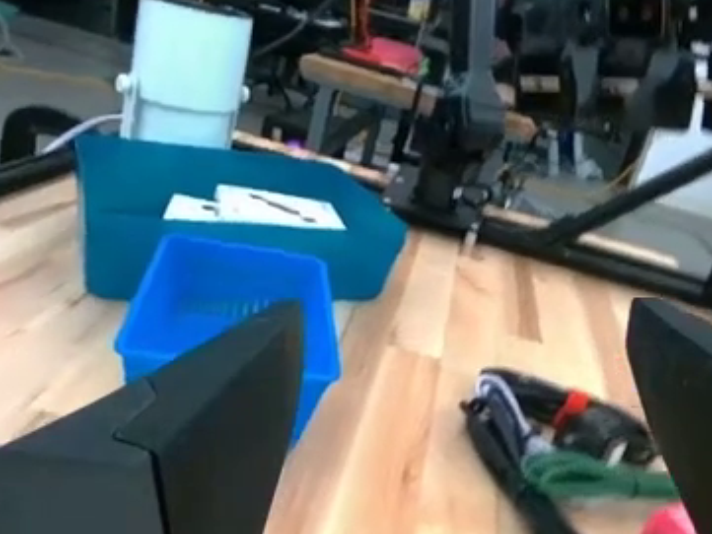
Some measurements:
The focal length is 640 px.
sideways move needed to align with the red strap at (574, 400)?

10.0 cm right

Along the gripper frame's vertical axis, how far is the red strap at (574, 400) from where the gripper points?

21.5 cm down

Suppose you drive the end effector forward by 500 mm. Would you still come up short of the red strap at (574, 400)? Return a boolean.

False

